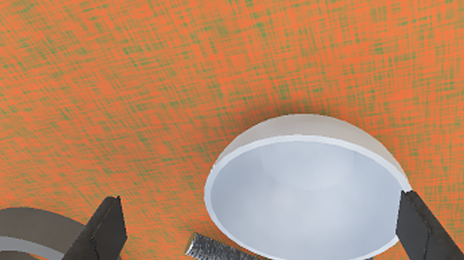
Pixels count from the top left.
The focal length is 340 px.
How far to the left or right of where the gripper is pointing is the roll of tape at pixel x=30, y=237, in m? Left: 0.159 m
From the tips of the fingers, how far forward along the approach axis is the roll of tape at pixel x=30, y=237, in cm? Roughly 8.5 cm
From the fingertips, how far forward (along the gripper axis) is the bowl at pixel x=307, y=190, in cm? Roughly 5.9 cm
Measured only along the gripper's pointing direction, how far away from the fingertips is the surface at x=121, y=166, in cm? Roughly 7.9 cm
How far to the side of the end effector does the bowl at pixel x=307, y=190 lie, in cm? Right: 2.7 cm
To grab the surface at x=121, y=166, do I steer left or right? Left
